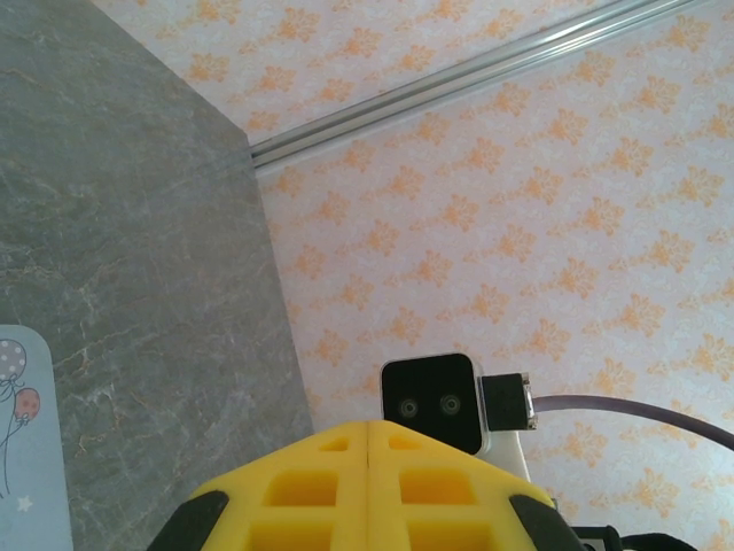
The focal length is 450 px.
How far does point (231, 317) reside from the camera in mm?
503

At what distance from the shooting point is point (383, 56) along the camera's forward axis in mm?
624

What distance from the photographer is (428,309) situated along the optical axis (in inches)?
26.29

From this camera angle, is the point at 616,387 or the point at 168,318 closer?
the point at 168,318

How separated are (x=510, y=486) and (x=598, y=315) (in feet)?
2.030

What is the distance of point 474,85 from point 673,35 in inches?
10.95

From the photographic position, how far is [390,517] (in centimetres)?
5.8

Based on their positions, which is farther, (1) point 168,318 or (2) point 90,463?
(1) point 168,318

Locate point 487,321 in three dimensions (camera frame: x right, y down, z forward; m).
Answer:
(0.181, 0.065, 0.643)

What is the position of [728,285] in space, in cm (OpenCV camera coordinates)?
(47.0, 1.1, 57.1)

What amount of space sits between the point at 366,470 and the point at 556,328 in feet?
2.004

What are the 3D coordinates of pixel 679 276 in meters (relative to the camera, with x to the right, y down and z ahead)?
(0.418, -0.001, 0.587)

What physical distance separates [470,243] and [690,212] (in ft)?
0.945

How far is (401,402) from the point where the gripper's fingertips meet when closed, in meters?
0.101

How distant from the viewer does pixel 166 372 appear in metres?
0.378

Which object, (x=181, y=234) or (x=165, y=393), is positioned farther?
(x=181, y=234)

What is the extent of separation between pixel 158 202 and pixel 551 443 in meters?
0.563

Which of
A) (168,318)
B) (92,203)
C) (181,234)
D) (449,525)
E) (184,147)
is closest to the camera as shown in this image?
(449,525)

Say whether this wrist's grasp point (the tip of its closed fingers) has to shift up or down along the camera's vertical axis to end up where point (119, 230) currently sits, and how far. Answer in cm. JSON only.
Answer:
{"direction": "up", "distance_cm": 7.3}

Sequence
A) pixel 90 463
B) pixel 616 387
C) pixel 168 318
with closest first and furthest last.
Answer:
pixel 90 463
pixel 168 318
pixel 616 387

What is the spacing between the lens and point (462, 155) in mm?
686

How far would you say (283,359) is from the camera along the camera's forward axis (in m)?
0.604

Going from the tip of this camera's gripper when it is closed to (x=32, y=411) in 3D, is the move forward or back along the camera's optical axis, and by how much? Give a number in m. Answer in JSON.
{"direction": "forward", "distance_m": 0.089}

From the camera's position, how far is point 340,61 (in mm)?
613

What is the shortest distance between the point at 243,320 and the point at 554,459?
0.444m

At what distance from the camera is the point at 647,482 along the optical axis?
565mm

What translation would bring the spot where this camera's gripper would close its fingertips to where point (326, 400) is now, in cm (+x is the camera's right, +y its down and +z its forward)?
(-5.5, 15.3, 59.4)
